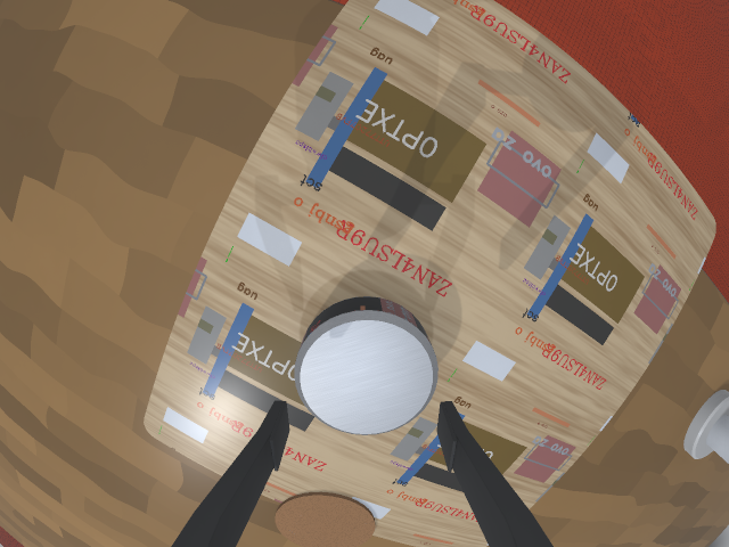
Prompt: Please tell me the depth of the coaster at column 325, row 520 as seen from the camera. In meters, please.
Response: 0.268 m

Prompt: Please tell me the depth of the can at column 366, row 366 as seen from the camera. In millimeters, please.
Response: 198 mm

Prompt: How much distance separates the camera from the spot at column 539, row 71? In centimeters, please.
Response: 19.3 cm

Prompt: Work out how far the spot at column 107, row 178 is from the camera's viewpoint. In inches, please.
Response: 8.0 in

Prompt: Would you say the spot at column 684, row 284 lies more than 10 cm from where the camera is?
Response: yes

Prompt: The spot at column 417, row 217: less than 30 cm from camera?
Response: yes

